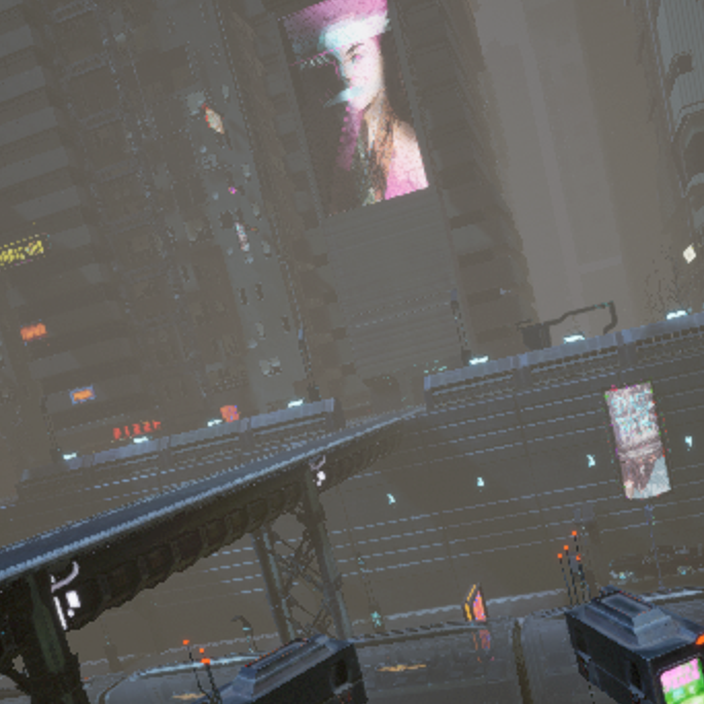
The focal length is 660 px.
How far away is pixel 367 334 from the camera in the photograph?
51.8 meters

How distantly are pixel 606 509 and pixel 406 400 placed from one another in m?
19.3

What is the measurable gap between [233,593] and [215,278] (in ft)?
93.5

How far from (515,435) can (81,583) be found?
26278 millimetres

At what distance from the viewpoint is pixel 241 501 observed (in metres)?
21.7

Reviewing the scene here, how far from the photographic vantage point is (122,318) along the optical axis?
58.6 metres

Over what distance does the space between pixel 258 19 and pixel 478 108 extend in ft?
74.4

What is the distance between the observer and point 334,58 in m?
70.5

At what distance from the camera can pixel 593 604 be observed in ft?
33.0

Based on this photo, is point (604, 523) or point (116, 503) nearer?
point (604, 523)

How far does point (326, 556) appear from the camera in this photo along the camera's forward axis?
26966mm

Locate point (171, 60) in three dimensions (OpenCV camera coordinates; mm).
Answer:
(-13494, -22499, 60289)

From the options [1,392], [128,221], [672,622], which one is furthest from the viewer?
[1,392]

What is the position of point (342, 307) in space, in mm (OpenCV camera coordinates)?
(-281, -2989, 52401)

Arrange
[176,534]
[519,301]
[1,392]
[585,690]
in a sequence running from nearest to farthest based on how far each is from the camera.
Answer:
[176,534]
[585,690]
[519,301]
[1,392]

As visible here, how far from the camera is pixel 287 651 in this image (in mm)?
11888

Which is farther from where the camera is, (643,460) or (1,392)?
(1,392)

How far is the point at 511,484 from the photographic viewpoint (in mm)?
37203

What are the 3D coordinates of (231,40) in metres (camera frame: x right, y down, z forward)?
(-8.64, -23.87, 58.88)

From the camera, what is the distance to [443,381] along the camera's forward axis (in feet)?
128

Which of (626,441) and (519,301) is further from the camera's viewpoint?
(519,301)

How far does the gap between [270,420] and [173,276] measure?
1896 centimetres

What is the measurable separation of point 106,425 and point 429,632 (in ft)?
140
